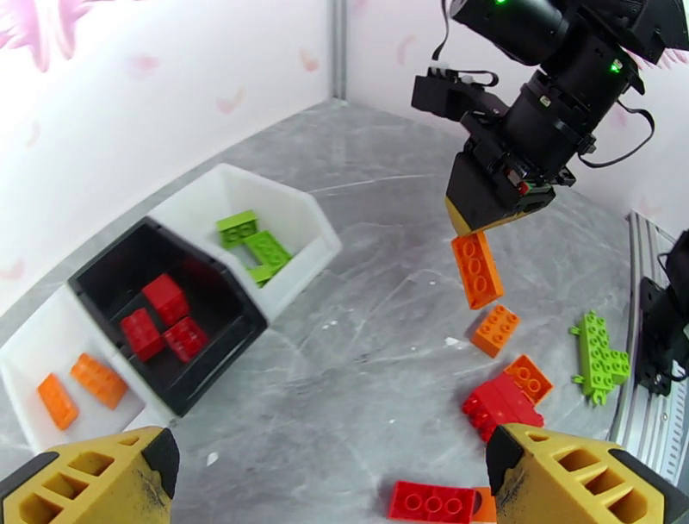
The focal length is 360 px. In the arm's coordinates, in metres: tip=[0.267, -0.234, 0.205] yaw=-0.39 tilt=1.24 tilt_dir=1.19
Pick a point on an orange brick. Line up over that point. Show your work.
Orange brick: pixel (476, 270)
Where the gripper would land: (338, 512)
Offset right in the picture ≈ 0.111 m
Offset up in the picture ≈ 0.164 m
Picture right, in the arm's axes = (cos(yaw), sin(yaw)) = (cos(-0.39), sin(-0.39)) = (0.925, -0.380)
Picture up, in the arm's axes = (-sin(yaw), cos(yaw)) = (0.380, 0.925)
Move = offset right × picture right + offset up × picture up = 0.111 × (0.925, -0.380) + 0.164 × (0.380, 0.925) = (0.165, 0.110) m
New position = tip + move = (0.267, -0.234) + (0.165, 0.110) = (0.432, -0.124) m
Length of the move = √(0.165² + 0.110²) = 0.198 m
Lined up to begin with (within 0.02 m)? 0.198 ≥ 0.02, so no
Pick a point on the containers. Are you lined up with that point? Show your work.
Containers: pixel (301, 267)
Where the gripper would land: (338, 512)
Offset right in the picture ≈ -0.035 m
Offset up in the picture ≈ 0.222 m
Picture right, in the arm's axes = (cos(yaw), sin(yaw)) = (cos(-0.39), sin(-0.39)) = (0.925, -0.380)
Picture up, in the arm's axes = (-sin(yaw), cos(yaw)) = (0.380, 0.925)
Move = offset right × picture right + offset up × picture up = -0.035 × (0.925, -0.380) + 0.222 × (0.380, 0.925) = (0.052, 0.219) m
New position = tip + move = (0.267, -0.234) + (0.052, 0.219) = (0.319, -0.015) m
Length of the move = √(0.052² + 0.219²) = 0.225 m
Lined up (within 0.02 m)? 0.225 ≥ 0.02, so no
